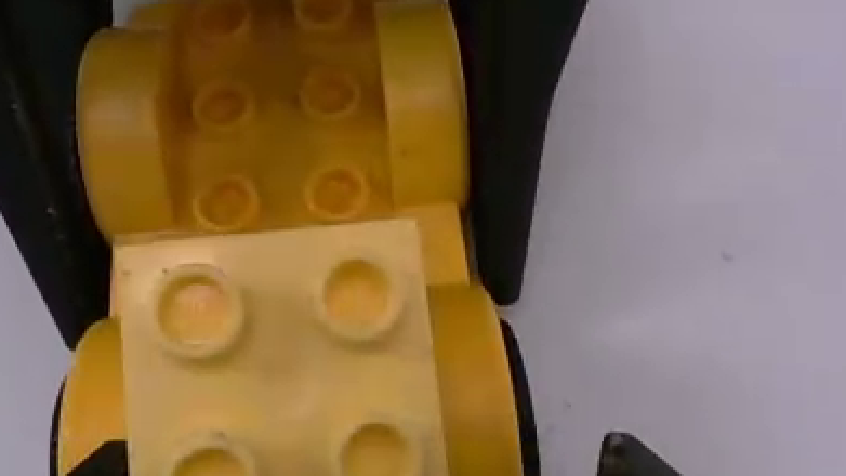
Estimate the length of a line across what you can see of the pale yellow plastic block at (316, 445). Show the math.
Actual span ≈ 3.3 cm
Endpoints: (131, 462), (441, 434)
Span in the image = √((441 − 131)² + (462 − 434)²) = 311 px
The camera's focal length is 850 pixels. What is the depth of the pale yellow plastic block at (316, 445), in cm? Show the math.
Depth = focal length × actual span / span in the image = 850 × 3.3 / 311 = 9.0 cm
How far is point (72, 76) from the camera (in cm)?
12.3
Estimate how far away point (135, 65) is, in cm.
12.2
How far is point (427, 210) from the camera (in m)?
0.12
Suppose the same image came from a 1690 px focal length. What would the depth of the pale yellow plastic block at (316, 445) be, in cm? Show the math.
Depth = focal length × actual span / span in the image = 1690 × 3.3 / 311 = 17.9 cm
